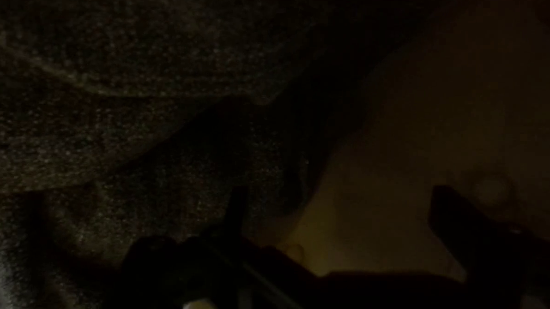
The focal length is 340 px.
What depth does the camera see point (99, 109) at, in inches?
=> 5.3
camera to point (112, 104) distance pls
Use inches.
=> 5.3
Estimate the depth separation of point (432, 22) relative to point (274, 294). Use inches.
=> 5.7
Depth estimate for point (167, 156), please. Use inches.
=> 6.8
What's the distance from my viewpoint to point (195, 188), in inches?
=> 7.1
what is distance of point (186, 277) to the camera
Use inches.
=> 4.4
